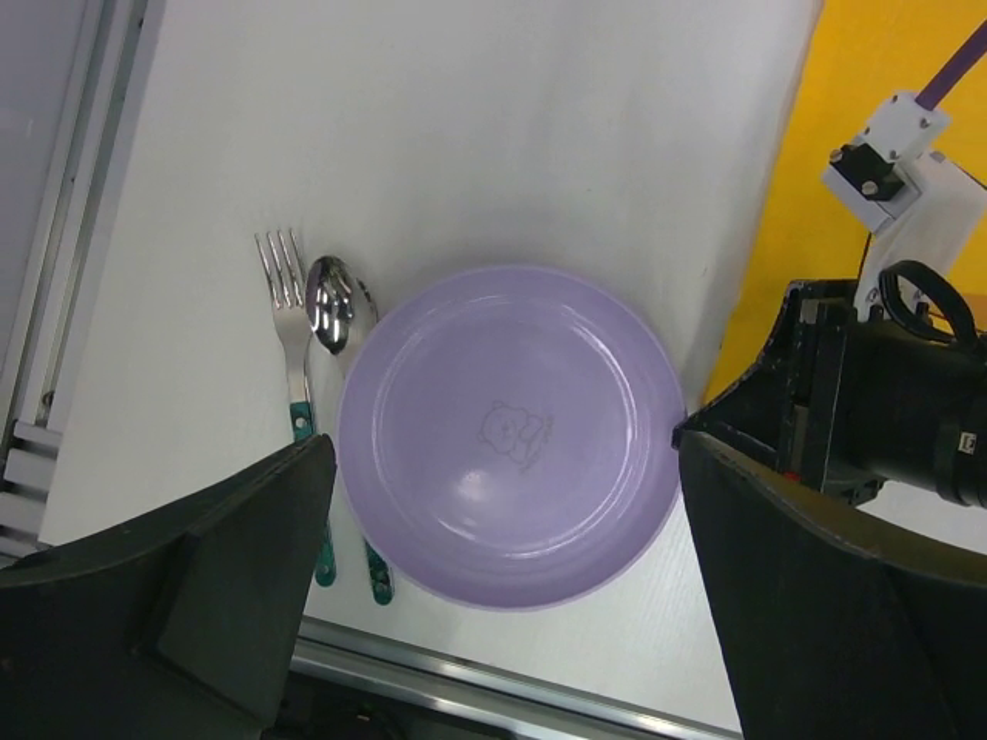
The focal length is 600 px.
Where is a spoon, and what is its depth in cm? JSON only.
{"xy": [341, 307], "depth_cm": 35.5}
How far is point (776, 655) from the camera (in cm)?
9.6
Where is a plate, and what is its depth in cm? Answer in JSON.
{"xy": [512, 407], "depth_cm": 36.8}
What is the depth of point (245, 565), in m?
0.10
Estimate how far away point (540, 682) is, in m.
0.38
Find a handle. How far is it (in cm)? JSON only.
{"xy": [303, 424], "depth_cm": 36.0}
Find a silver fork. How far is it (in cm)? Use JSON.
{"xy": [282, 262], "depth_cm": 36.0}
